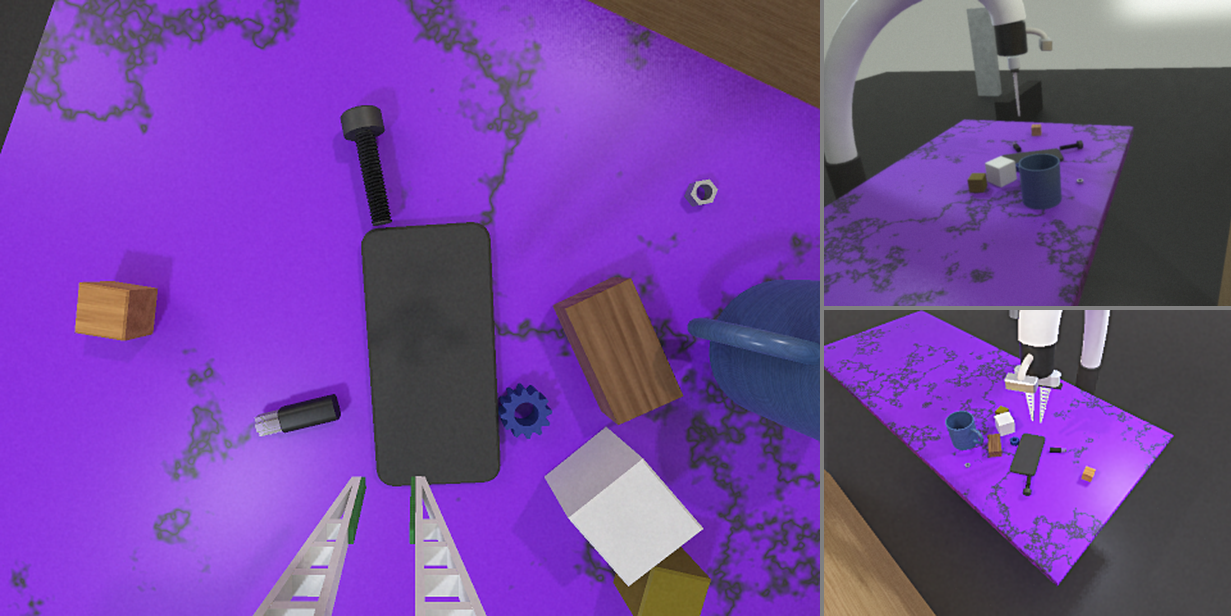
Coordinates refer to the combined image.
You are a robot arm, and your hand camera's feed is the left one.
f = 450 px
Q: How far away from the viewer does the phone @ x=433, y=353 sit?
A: about 10.2 inches
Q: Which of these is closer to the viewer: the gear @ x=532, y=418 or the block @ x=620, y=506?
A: the block
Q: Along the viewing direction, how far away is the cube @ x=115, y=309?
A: about 9.5 inches
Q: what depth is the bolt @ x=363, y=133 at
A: about 9.5 inches
